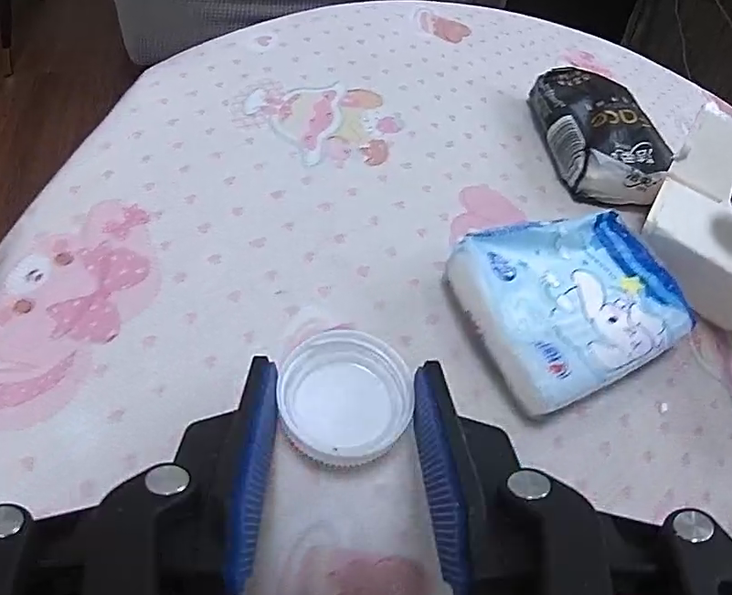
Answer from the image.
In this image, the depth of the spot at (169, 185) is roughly 17 centimeters.
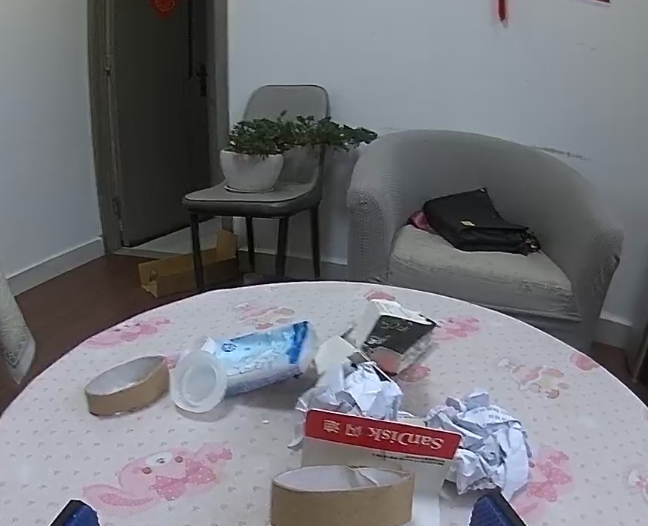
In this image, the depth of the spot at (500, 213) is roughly 143 centimeters.
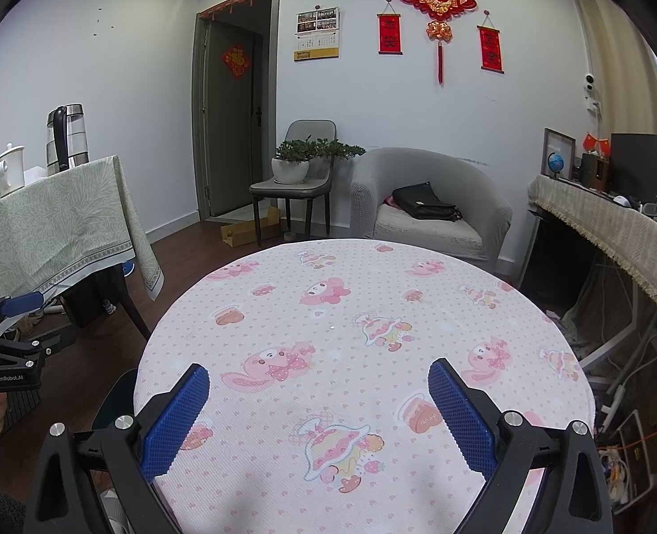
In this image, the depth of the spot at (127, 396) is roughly 43 centimeters.
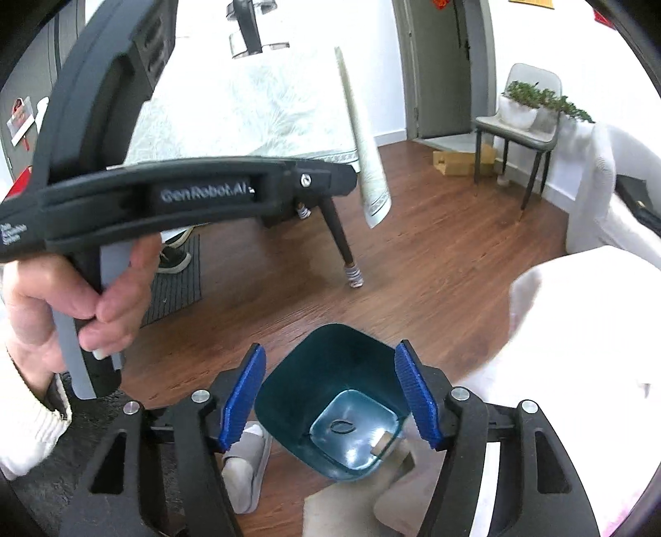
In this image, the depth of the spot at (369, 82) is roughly 151 centimeters.
